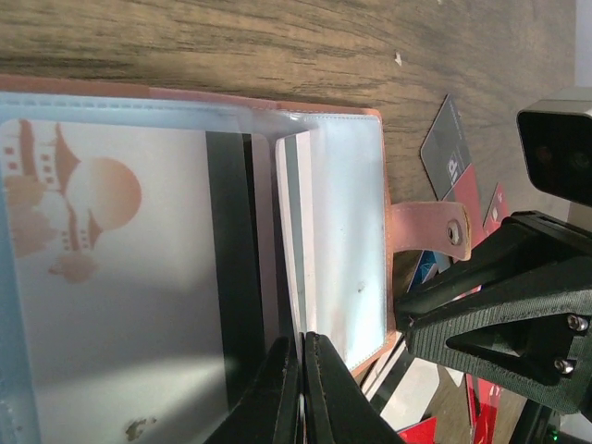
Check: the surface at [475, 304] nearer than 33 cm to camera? Yes.
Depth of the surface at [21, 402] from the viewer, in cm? About 6.4 cm from the camera.
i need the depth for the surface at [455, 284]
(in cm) Maybe 16.3 cm.
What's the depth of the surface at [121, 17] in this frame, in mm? The camera is 79 mm from the surface at [121, 17].
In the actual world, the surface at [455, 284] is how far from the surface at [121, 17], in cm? Straight line: 15.6 cm.
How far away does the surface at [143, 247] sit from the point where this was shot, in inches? About 3.1 in from the camera.
